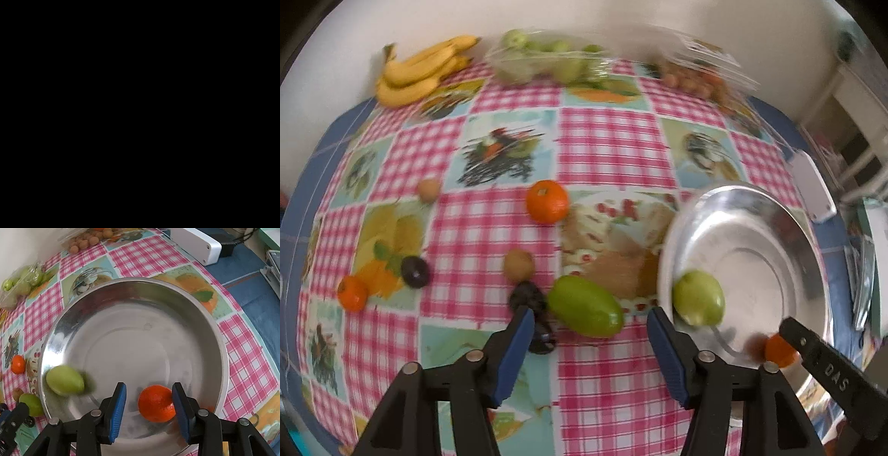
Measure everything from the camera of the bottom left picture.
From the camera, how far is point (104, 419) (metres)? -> 0.074 metres
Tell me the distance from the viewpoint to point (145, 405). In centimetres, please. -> 12.4 centimetres
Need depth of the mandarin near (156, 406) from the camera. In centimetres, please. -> 11.9 centimetres
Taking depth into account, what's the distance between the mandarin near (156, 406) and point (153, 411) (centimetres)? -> 0.6 centimetres
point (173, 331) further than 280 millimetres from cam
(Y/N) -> N
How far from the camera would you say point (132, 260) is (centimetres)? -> 24.5 centimetres
